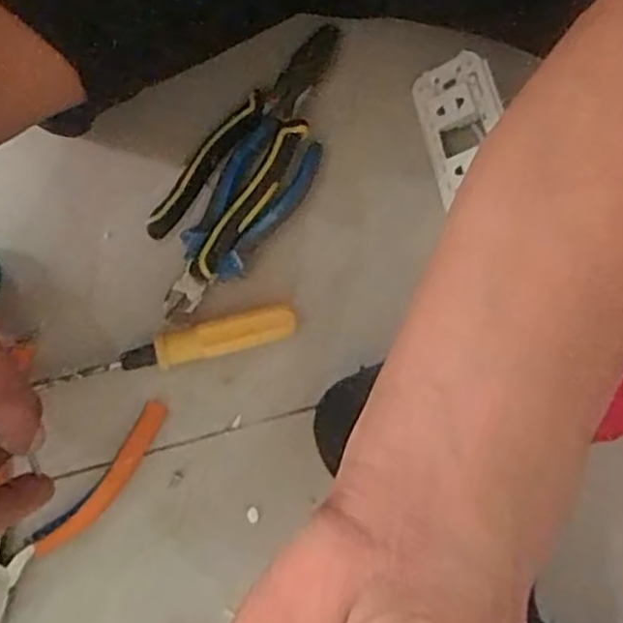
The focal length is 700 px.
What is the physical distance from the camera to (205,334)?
481 mm

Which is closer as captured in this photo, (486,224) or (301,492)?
(486,224)

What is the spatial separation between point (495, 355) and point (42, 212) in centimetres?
36.3

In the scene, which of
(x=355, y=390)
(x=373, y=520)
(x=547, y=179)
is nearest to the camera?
(x=373, y=520)

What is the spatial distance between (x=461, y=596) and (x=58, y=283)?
362 millimetres

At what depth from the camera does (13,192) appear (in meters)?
0.488

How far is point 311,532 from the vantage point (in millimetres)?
232

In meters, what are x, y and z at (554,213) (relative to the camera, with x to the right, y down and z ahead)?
(0.084, -0.037, 0.254)

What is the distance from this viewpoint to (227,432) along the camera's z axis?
19.51 inches

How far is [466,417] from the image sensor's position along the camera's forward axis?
233mm

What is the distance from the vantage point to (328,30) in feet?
1.685

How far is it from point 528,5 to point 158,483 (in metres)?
0.401

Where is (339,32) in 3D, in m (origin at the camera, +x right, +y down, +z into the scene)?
(0.022, -0.217, 0.515)

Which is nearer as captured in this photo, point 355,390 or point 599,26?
point 599,26

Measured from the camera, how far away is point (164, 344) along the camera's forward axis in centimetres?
47.5

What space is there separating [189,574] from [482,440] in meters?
0.312

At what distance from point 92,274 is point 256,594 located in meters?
0.314

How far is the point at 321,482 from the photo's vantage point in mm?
492

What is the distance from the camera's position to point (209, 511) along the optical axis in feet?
1.609

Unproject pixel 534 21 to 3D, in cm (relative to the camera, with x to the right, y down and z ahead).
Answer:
(15.1, -19.7, 46.0)

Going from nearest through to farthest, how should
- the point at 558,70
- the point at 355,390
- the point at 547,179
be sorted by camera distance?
1. the point at 547,179
2. the point at 558,70
3. the point at 355,390

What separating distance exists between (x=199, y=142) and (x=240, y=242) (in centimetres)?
8.6

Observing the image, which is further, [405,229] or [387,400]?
[405,229]
